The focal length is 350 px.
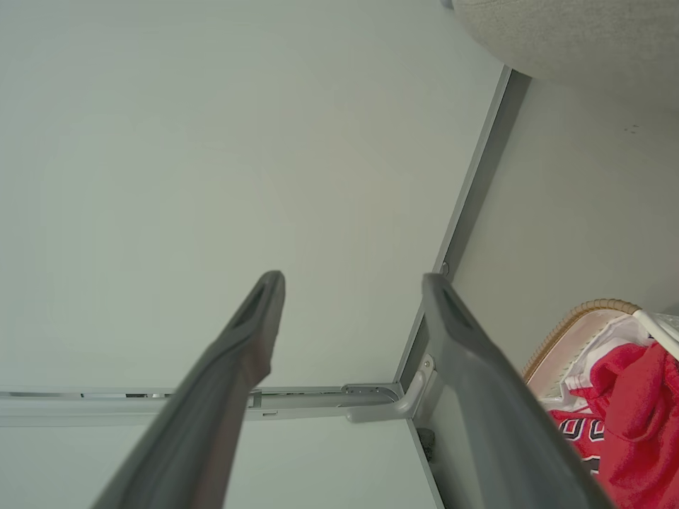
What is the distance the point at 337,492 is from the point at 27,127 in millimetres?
897

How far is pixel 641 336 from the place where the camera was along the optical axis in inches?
13.99

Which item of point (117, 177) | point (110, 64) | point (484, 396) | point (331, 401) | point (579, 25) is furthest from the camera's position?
point (331, 401)

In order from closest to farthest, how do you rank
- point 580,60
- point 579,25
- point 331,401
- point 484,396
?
point 484,396, point 579,25, point 580,60, point 331,401

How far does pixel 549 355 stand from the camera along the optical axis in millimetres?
419

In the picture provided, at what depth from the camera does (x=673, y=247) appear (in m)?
0.409

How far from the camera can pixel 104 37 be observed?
1.707 feet

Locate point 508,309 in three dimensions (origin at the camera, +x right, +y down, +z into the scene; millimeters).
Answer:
(337, 110, 687)

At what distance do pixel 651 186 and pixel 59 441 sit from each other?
1140 mm

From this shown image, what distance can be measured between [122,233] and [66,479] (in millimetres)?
493

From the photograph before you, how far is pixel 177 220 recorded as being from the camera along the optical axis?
685 millimetres

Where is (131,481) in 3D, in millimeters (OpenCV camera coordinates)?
(-33, 36, 54)

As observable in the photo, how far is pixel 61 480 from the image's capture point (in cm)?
64.9

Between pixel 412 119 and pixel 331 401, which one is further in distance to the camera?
pixel 331 401

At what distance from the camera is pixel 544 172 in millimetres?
620

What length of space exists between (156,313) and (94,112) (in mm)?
426

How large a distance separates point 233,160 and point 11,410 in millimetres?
746

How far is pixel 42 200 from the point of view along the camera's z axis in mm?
614

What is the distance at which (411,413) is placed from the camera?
89.4 centimetres

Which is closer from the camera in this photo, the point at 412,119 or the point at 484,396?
the point at 484,396

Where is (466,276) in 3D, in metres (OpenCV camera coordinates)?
(0.307, 0.054, 0.837)

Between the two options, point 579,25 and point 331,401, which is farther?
point 331,401

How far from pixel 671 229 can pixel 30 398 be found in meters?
1.248
